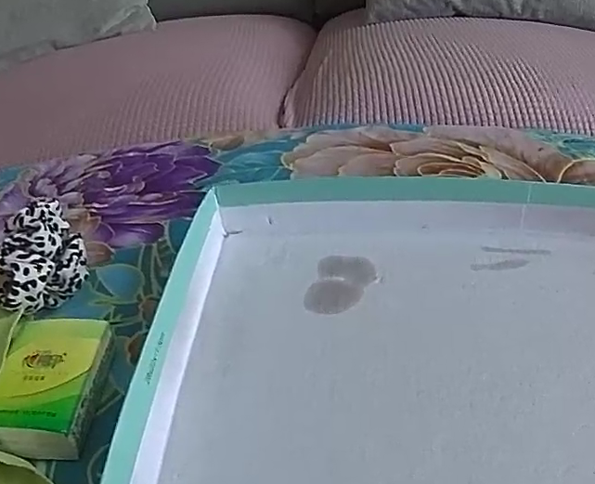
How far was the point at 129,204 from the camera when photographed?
37.0 centimetres

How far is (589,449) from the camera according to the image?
18.2 cm

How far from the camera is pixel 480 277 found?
0.268m

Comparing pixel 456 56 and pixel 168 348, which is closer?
pixel 168 348

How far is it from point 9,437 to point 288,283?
0.146m

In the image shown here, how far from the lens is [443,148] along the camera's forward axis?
0.396 meters

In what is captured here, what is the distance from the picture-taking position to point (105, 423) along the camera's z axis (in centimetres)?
22.5

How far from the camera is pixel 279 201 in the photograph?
1.010 ft

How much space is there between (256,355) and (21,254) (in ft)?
0.436

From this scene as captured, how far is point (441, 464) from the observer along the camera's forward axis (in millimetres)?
186

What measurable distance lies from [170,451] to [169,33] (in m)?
0.713

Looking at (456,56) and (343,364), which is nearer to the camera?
(343,364)

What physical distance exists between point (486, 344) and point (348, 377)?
6.2 cm

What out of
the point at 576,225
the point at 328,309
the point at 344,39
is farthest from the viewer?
the point at 344,39

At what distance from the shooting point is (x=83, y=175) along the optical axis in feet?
1.401

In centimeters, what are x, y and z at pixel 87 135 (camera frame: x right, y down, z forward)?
(-19.5, -11.2, 51.4)

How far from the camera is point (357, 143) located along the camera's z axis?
16.07 inches

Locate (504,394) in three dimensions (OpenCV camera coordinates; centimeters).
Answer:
(8.2, 5.7, 20.9)

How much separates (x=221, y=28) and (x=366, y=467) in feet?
2.450

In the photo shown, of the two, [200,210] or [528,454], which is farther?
[200,210]

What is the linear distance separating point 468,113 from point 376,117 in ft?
0.259

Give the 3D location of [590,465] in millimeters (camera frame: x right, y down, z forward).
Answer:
(108, 76, 177)

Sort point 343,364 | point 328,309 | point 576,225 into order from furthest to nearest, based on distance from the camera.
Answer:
1. point 576,225
2. point 328,309
3. point 343,364
